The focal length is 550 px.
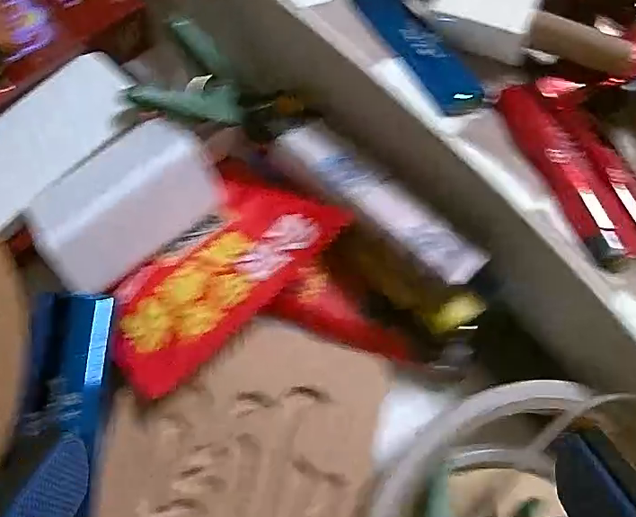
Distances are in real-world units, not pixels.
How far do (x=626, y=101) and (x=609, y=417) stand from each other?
131 mm

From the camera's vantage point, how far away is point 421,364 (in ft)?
0.47

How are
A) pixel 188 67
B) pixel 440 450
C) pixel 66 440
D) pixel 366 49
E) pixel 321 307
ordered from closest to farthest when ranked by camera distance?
1. pixel 66 440
2. pixel 440 450
3. pixel 321 307
4. pixel 188 67
5. pixel 366 49

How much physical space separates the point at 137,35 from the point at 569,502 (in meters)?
0.19

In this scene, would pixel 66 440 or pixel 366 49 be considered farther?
pixel 366 49

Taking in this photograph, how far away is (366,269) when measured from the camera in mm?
146

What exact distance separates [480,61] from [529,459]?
6.19 inches

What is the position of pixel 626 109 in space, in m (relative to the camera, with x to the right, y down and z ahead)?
(0.127, -0.063, 0.199)

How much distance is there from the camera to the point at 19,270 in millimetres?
153

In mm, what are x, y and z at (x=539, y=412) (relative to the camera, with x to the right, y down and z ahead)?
(54, 37, 124)

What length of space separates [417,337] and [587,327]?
1.81 inches

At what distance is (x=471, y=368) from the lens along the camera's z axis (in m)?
0.15

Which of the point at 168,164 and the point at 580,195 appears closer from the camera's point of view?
the point at 168,164

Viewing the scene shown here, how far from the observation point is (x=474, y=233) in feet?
0.44

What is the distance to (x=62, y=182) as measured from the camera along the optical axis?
13.7 centimetres

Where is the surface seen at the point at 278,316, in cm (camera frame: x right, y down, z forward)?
(-1.0, 1.5, 14.2)

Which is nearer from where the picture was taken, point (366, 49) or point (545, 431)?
point (545, 431)

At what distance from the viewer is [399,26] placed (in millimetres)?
208

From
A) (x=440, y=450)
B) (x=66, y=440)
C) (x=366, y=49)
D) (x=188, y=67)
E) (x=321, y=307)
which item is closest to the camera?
(x=66, y=440)

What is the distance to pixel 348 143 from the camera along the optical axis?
150 millimetres

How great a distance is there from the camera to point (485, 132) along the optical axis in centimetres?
19.4

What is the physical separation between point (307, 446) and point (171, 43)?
0.13m

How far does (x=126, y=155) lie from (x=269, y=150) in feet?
0.13
